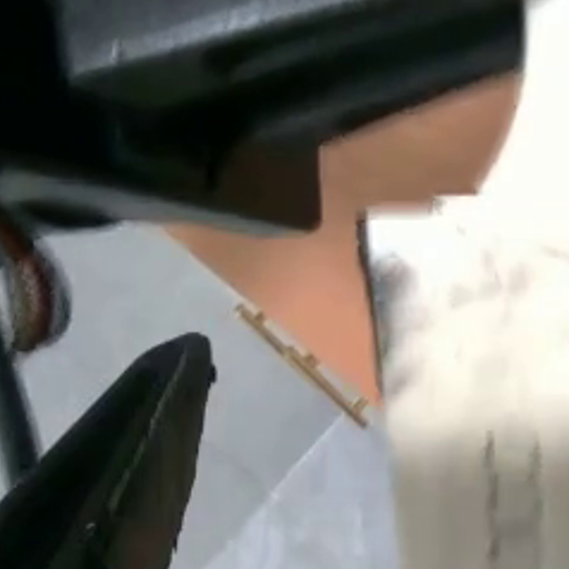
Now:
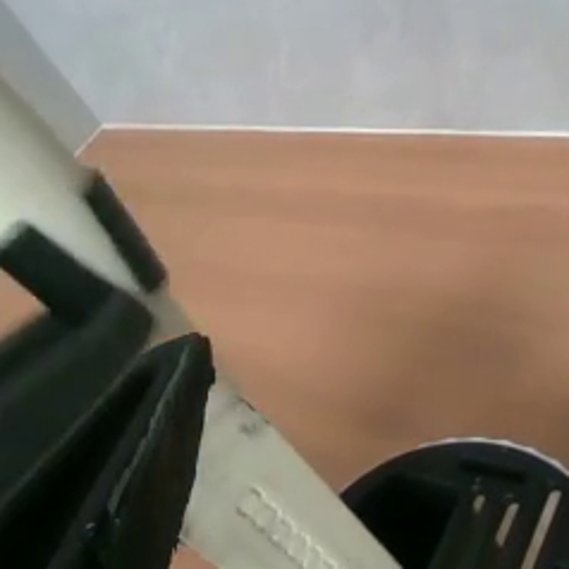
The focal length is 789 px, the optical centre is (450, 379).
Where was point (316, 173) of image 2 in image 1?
out of view
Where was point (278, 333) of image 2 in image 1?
out of view
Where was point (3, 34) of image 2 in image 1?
out of view
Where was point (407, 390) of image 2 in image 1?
out of view
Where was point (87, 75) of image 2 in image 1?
out of view
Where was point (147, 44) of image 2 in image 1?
out of view
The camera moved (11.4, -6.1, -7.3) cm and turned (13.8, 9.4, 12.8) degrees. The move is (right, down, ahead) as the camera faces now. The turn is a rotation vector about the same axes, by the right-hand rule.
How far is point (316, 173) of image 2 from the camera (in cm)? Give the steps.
Same point in image 1: out of view, so can't triangulate
Depth by eye ≈ 88.0 cm
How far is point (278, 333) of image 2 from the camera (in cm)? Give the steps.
Same point in image 1: out of view, so can't triangulate
Depth by eye ≈ 73.7 cm
